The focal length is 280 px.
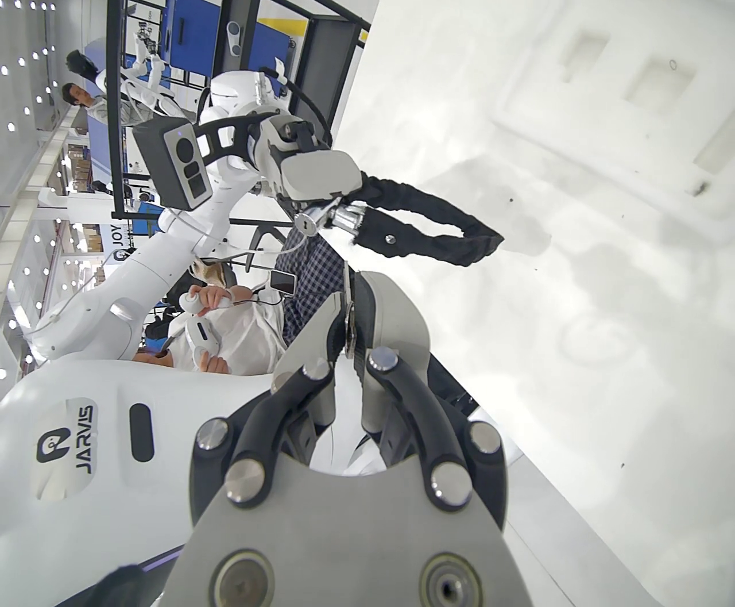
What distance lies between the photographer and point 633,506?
304 mm

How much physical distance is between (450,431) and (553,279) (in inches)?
15.30

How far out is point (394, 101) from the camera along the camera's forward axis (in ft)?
1.74

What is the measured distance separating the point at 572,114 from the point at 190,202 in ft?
1.40

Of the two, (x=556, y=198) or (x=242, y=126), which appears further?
(x=556, y=198)

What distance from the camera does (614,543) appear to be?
0.32 metres

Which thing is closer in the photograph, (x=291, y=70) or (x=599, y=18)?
(x=599, y=18)

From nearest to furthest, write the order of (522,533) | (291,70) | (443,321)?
(443,321) < (522,533) < (291,70)

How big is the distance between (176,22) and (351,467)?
2160 mm

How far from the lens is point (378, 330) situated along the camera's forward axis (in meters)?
0.10

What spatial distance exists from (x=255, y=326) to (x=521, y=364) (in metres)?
0.79

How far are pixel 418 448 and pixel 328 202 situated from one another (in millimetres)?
171

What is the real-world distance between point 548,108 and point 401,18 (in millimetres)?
377

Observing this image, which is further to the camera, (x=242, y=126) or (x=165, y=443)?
(x=165, y=443)

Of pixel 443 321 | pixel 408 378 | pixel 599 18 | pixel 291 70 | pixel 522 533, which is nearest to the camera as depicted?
pixel 408 378

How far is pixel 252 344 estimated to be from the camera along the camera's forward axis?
90.7 centimetres

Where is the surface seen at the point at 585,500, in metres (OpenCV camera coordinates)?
(0.316, 0.290, 0.347)

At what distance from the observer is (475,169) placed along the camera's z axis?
0.43m

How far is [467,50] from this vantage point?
1.348ft

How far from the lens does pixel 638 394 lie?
30.2 centimetres

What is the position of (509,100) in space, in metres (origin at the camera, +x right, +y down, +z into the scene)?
(0.201, -0.258, 0.350)

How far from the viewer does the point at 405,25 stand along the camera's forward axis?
0.49 metres

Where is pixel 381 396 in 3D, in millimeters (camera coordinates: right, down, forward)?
(6, 32, 83)
